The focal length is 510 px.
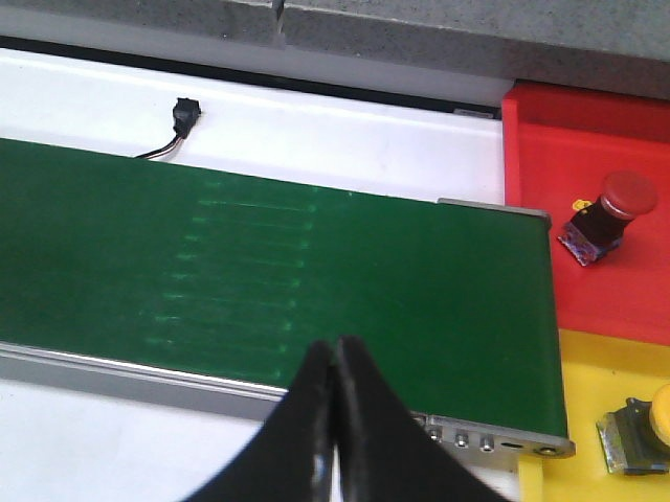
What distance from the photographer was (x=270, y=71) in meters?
0.53

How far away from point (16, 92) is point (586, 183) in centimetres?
56.3

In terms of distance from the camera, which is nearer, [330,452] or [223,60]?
[330,452]

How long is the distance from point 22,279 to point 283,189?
0.17 metres

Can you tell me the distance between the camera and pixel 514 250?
0.34m

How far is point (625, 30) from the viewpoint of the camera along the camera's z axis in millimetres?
446

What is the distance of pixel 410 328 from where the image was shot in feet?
1.02

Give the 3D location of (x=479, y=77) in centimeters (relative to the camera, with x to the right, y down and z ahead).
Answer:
(13.3, -15.3, 48.6)

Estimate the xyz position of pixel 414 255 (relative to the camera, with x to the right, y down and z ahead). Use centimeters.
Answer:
(5.0, 1.0, 34.1)

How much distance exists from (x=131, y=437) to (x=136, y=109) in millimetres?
318

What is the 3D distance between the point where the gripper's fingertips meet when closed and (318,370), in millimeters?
23

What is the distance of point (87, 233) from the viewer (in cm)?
34.5

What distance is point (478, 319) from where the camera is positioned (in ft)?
1.03

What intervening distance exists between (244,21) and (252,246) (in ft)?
0.80

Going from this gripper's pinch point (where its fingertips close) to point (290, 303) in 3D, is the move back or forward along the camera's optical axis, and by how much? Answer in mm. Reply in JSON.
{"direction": "forward", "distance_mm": 202}

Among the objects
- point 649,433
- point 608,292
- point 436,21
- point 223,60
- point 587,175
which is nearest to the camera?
point 649,433

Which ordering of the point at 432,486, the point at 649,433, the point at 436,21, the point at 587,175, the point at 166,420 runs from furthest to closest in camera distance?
1. the point at 587,175
2. the point at 436,21
3. the point at 166,420
4. the point at 649,433
5. the point at 432,486

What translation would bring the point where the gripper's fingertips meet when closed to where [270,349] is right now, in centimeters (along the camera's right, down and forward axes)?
(-4.1, 3.3, 18.4)

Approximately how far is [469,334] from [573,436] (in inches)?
4.32

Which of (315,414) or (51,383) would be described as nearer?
(315,414)

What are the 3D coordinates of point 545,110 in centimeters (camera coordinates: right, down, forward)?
(19.8, -12.4, 49.4)

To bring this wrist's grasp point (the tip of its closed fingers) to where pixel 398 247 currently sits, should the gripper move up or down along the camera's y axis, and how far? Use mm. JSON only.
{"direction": "up", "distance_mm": 27}

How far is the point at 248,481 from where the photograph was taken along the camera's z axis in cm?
6.4

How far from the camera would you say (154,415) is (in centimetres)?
34.4

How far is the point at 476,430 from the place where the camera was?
27.6 centimetres

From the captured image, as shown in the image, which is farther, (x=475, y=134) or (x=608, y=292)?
(x=475, y=134)

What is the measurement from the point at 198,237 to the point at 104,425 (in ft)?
0.45
